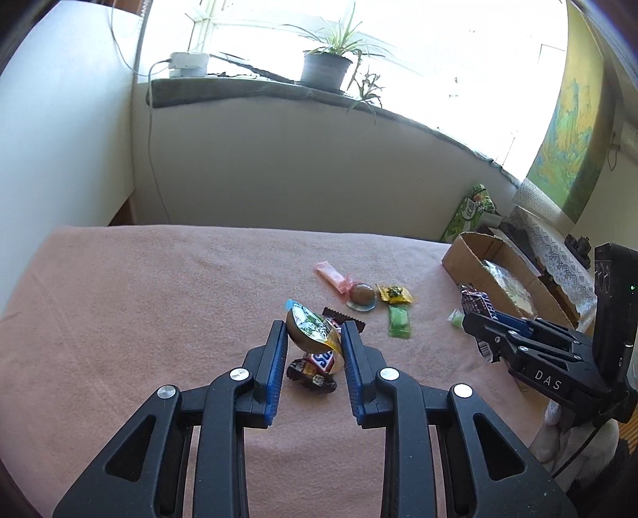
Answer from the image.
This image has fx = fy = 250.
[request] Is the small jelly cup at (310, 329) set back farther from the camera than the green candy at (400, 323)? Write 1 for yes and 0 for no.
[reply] 0
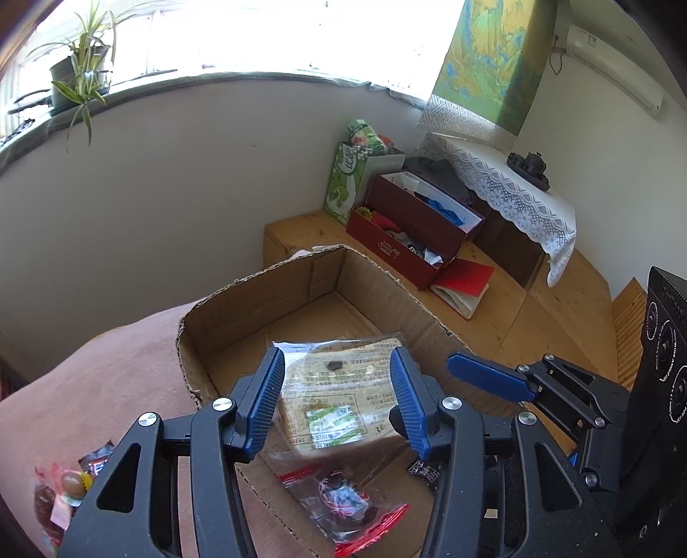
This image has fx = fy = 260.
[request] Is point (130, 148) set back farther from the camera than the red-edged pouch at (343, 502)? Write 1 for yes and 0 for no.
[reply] 1
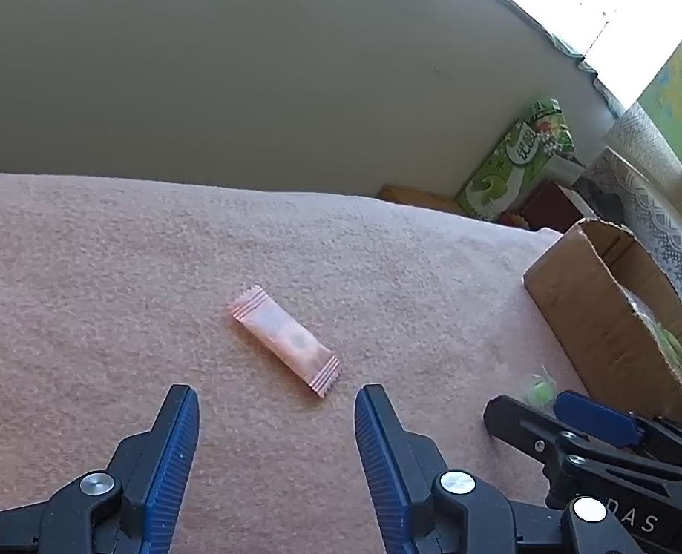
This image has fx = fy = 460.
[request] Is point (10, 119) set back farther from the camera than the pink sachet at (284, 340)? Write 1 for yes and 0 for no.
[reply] 1
